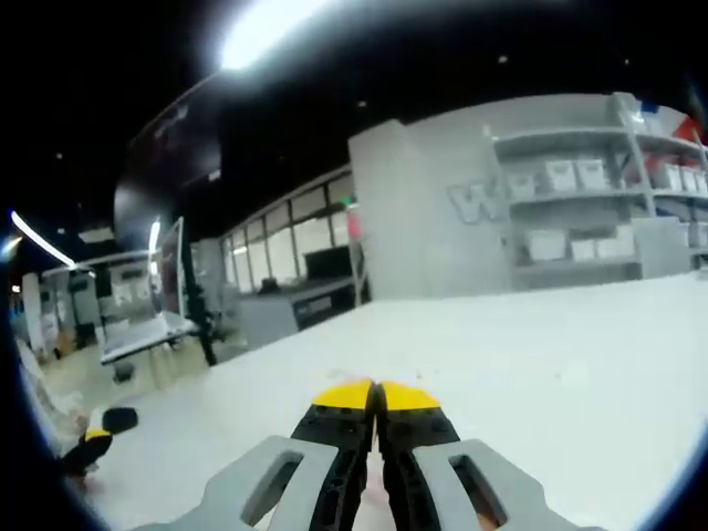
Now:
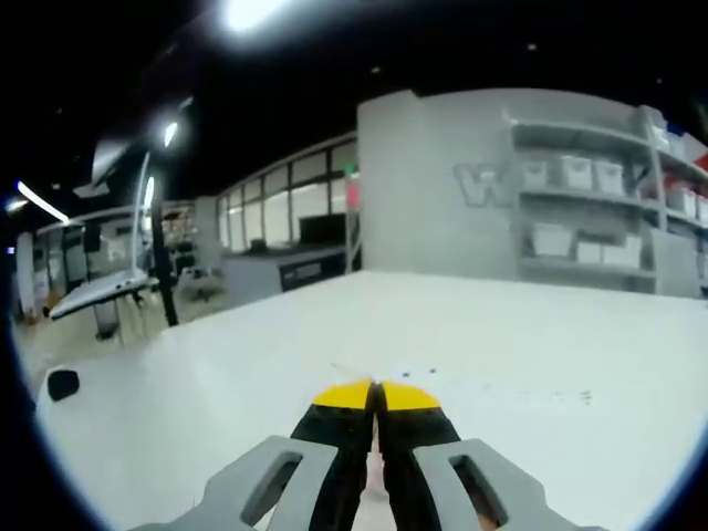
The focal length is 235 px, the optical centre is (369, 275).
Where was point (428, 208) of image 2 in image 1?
[427, 232]
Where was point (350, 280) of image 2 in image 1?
[361, 311]
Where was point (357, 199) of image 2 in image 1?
[359, 230]
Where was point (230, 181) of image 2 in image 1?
[232, 223]
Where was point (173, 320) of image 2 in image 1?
[213, 360]
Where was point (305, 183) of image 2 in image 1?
[306, 218]
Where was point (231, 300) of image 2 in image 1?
[248, 339]
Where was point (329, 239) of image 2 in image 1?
[336, 272]
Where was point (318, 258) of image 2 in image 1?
[327, 291]
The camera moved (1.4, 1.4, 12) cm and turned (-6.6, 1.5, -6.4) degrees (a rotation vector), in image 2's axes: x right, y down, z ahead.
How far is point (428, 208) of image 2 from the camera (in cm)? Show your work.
Match in image 1: (427, 232)
Lens distortion: small
With the camera's turn undone = (427, 232) rotated by (6.6, -1.5, 6.4) degrees = (428, 210)
Parallax in y = 210 − 208 = 2 px, too small to triangulate
Depth by eye ≈ 251.4 cm
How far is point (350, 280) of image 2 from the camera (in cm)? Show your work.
Match in image 1: (361, 311)
Lens distortion: small
With the camera's turn undone = (361, 311) rotated by (6.6, -1.5, 6.4) degrees = (353, 282)
Parallax in x = 353 − 350 = 3 px, too small to triangulate
Depth by eye ≈ 88.4 cm
